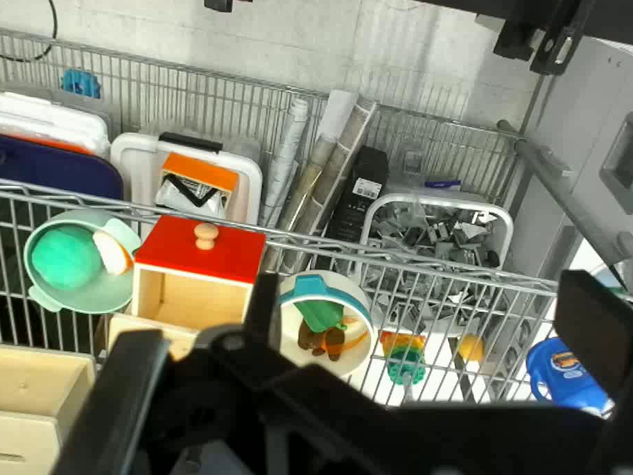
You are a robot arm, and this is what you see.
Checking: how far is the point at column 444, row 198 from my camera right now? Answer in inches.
That's 39.9in.
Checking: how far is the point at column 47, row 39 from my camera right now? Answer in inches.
That's 44.0in.
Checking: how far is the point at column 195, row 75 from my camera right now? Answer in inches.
That's 44.2in.
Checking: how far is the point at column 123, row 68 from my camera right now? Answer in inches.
That's 44.8in.
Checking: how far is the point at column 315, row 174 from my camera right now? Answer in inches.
That's 43.4in.
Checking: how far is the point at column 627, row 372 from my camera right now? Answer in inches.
That's 4.8in.
